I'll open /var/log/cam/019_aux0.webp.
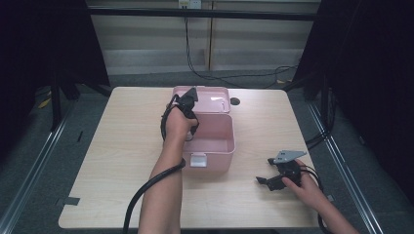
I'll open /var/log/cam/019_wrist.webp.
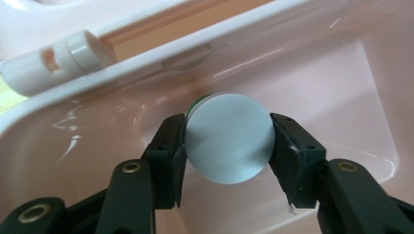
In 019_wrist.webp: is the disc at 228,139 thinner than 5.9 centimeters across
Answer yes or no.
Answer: yes
